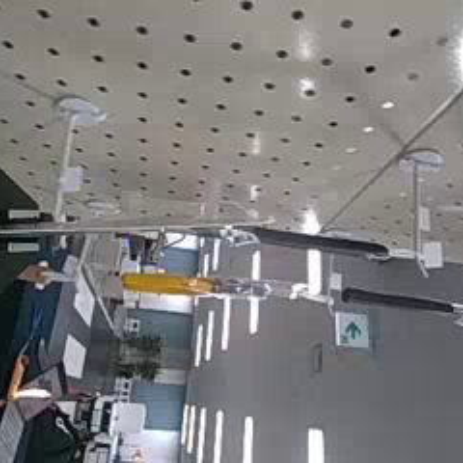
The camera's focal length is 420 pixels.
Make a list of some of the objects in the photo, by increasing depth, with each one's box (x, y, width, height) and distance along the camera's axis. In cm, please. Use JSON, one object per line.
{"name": "white metal hook", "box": [54, 95, 52, 127], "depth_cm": 32.3}
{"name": "white metal hook", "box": [399, 149, 45, 129], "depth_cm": 35.2}

